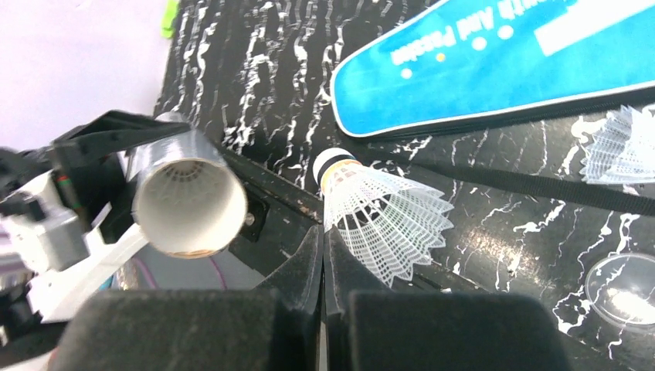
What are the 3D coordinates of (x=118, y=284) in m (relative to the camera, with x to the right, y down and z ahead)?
(-0.447, 0.204, 0.705)

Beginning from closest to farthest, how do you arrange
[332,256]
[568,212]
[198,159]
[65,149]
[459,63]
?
1. [332,256]
2. [198,159]
3. [65,149]
4. [568,212]
5. [459,63]

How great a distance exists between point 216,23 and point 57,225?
44.9 centimetres

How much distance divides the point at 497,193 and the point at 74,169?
1.272 ft

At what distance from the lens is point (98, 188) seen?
30.7 cm

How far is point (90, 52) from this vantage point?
1.943 feet

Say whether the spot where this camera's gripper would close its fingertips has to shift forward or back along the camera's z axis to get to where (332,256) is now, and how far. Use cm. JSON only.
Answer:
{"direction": "back", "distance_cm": 4.6}

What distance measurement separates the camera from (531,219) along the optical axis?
32.1 cm

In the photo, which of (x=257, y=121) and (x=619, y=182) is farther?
(x=257, y=121)

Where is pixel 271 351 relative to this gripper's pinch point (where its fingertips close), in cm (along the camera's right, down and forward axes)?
(-0.5, -0.2, -11.2)

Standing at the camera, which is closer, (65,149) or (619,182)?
(65,149)

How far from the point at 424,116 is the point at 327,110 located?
13.8cm

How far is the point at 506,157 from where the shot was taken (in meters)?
0.331

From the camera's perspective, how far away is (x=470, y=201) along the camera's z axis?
35.1cm

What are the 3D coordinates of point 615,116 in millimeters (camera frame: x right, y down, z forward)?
(247, -62, 283)

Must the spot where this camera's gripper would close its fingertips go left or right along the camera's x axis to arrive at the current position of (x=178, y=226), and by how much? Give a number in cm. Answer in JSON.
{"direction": "left", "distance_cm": 9.6}

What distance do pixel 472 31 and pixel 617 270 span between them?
0.842 feet

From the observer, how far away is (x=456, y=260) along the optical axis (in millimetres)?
360

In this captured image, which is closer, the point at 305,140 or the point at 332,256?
the point at 332,256

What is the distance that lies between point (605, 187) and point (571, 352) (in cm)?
15.5

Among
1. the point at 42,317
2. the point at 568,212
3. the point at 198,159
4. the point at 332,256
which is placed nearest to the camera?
the point at 332,256

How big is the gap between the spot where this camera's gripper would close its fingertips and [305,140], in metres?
0.330

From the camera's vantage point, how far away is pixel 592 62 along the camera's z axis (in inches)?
11.06

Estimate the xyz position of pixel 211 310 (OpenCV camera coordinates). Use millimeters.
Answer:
(-11, 12, 32)

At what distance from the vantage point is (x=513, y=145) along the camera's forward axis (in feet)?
1.072

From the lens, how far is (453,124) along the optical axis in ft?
1.136

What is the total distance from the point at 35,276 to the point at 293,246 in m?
0.355
